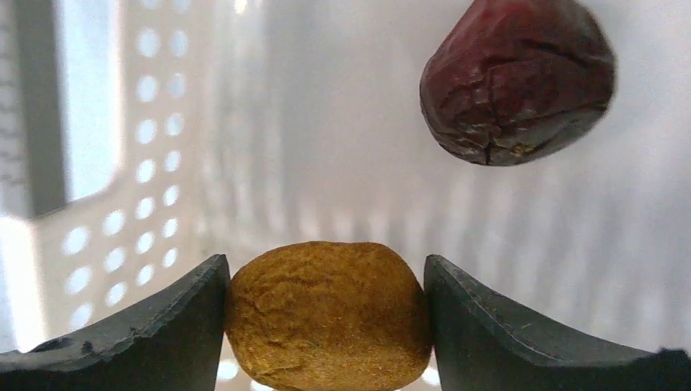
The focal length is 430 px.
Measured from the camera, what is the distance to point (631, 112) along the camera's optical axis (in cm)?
14.5

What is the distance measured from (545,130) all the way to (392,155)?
6.4 centimetres

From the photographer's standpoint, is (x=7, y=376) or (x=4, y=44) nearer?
(x=7, y=376)

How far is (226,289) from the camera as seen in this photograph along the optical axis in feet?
0.43

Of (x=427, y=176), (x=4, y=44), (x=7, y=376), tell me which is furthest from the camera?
(x=427, y=176)

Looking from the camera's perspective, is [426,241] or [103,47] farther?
[426,241]

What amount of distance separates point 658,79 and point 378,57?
0.09m

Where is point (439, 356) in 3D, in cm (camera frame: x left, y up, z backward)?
(-2.7, -4.7, -12.4)

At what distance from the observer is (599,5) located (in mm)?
138

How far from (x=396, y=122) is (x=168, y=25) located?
86 millimetres

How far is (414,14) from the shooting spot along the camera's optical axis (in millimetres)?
150

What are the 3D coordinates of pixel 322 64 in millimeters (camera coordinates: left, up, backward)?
(9, 49, -162)

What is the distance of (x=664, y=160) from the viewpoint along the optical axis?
14.7 cm

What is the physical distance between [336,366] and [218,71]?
12.1 cm

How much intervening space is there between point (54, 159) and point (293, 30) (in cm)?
9.2

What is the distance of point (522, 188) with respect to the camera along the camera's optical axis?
0.16 m

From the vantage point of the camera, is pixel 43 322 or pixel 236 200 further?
pixel 236 200

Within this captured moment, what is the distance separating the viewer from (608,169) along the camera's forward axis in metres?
0.15

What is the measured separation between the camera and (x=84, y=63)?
0.12 metres

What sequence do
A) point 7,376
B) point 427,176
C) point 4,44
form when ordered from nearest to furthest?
point 7,376 → point 4,44 → point 427,176

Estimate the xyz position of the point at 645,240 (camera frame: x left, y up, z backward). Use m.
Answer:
(-0.107, -0.016, -0.156)

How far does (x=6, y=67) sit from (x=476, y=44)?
11.3cm

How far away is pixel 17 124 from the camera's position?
103 millimetres
